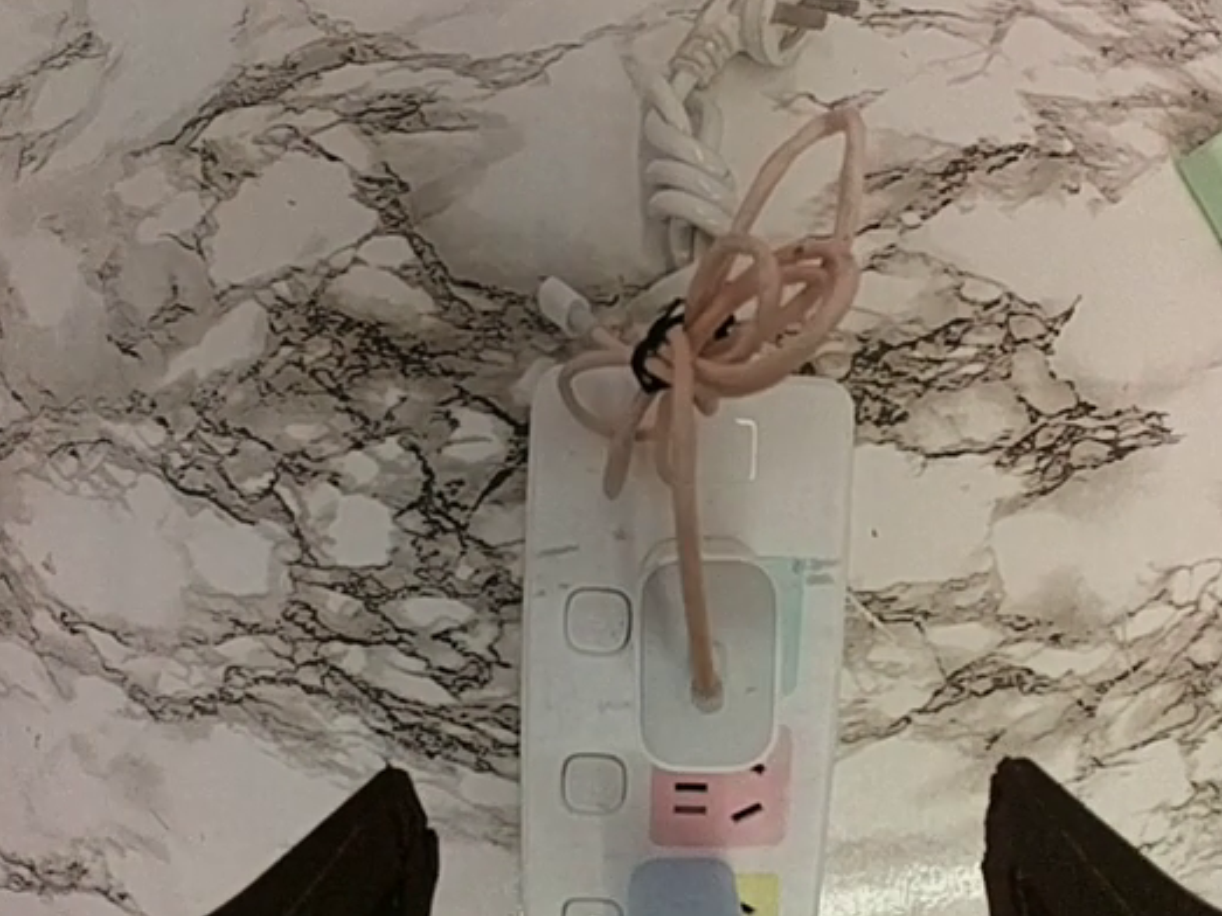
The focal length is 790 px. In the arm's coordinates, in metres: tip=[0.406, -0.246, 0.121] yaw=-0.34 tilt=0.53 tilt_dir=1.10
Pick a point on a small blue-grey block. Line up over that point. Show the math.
Small blue-grey block: at (681, 900)
Where the gripper would land: (681, 663)
Offset right in the picture ~ -0.003 m
Offset up in the picture ~ -0.053 m
Picture right, in the arm's axes = (cos(yaw), sin(yaw)) = (cos(-0.34), sin(-0.34)) = (0.943, -0.333)
Picture up, in the arm's axes = (-sin(yaw), cos(yaw)) = (0.333, 0.943)
Move = offset right * picture right + offset up * picture up = -0.003 * (0.943, -0.333) + (-0.053) * (0.333, 0.943) = (-0.020, -0.049) m
Goal = tip + move = (0.406, -0.246) + (-0.020, -0.049) = (0.386, -0.295) m
Length of the move = sqrt((-0.020)**2 + (-0.049)**2) = 0.053 m
Lined up before the move (within 0.02 m)? 0.053 >= 0.02, so no
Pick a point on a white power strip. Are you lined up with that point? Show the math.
White power strip: at (650, 790)
Where the gripper would land: (681, 663)
Offset right in the picture ~ -0.009 m
Offset up in the picture ~ -0.033 m
Picture right, in the arm's axes = (cos(yaw), sin(yaw)) = (cos(-0.34), sin(-0.34)) = (0.943, -0.333)
Picture up, in the arm's axes = (-sin(yaw), cos(yaw)) = (0.333, 0.943)
Move = offset right * picture right + offset up * picture up = -0.009 * (0.943, -0.333) + (-0.033) * (0.333, 0.943) = (-0.019, -0.028) m
Goal = tip + move = (0.406, -0.246) + (-0.019, -0.028) = (0.387, -0.274) m
Length of the move = sqrt((-0.019)**2 + (-0.028)**2) = 0.034 m
Lined up (within 0.02 m)? 0.034 >= 0.02, so no
